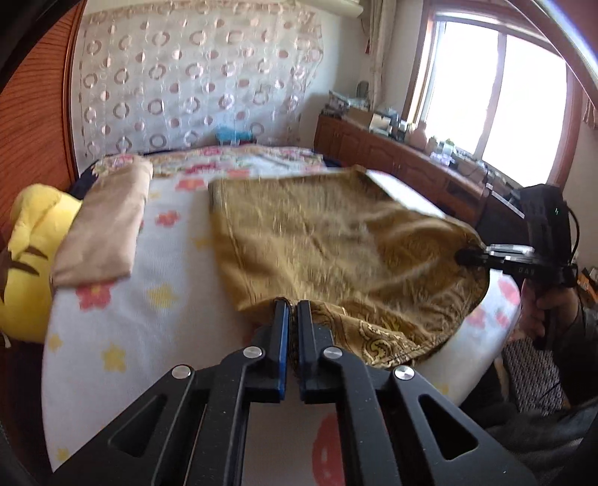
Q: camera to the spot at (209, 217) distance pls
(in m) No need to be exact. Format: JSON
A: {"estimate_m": 0.28}
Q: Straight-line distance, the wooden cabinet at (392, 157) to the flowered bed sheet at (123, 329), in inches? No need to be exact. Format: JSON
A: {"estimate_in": 68}
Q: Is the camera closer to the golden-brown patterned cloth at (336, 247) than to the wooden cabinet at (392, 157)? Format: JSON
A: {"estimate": true}
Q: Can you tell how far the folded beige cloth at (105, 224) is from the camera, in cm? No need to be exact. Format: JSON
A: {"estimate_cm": 21}
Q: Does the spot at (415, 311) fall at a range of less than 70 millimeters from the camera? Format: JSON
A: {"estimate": false}
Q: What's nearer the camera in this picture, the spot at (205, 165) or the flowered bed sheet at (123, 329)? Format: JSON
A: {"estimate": "flowered bed sheet at (123, 329)"}
